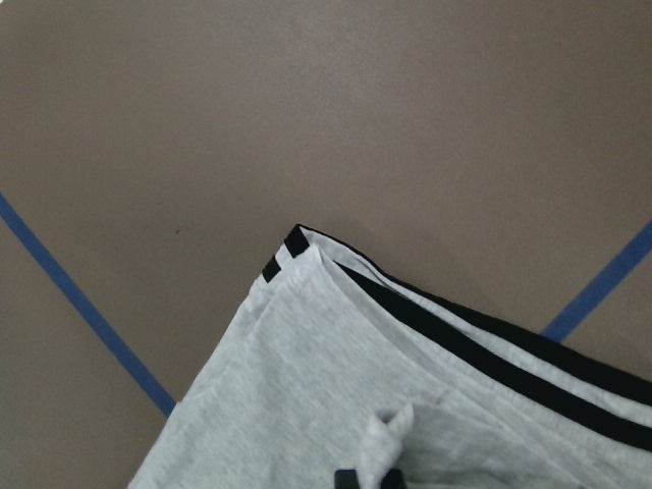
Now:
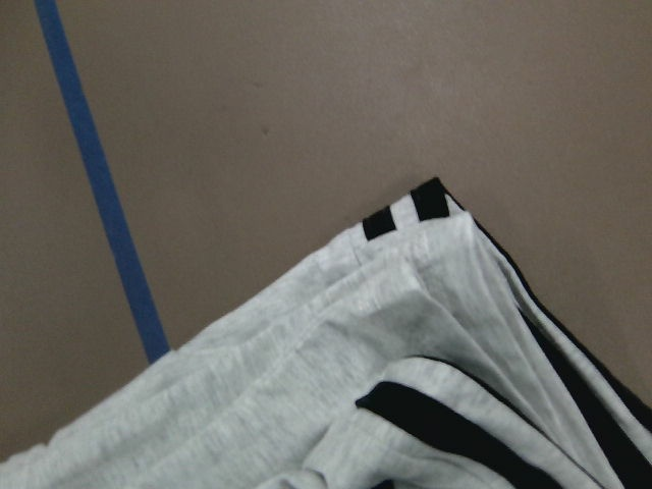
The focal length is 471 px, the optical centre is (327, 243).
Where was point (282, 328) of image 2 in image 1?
[236, 363]
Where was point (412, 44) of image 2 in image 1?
[257, 135]
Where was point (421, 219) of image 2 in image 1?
[293, 257]
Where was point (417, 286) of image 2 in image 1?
[299, 302]
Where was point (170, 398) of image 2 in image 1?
[185, 434]
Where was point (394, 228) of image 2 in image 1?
[280, 269]
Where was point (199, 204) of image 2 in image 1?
[159, 298]
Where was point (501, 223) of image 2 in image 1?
[356, 234]
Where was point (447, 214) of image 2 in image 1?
[307, 248]
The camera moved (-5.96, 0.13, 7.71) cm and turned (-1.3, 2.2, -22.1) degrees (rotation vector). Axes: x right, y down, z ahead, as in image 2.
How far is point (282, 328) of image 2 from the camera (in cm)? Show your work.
Same point in image 1: (236, 363)
Lens distortion: small
With the camera's turn undone = (236, 363) rotated by (1.3, -2.2, 22.1) degrees = (181, 306)
Shift in x = 181 - 282 = -101 px
Pixels from centre = 181 - 327 = -146 px
Depth = (focal length * move right - pixels from centre * move ahead) / shift = (471 * (-5.96) - (-146) * 7.71) / (-101) = (-2807.16 - (-1125.66)) / (-101) = -1681.5 / (-101) = 16.6 cm
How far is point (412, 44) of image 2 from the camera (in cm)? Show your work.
Same point in image 1: (257, 135)
Lens distortion: small
With the camera's turn undone = (257, 135) rotated by (1.3, -2.2, 22.1) degrees = (287, 101)
Shift in x = 287 - 412 = -125 px
Pixels from centre = 287 - 327 = -40 px
Depth = (focal length * move right - pixels from centre * move ahead) / shift = (471 * (-5.96) - (-40) * 7.71) / (-125) = (-2807.16 - (-308.4)) / (-125) = -2498.76 / (-125) = 20.0 cm
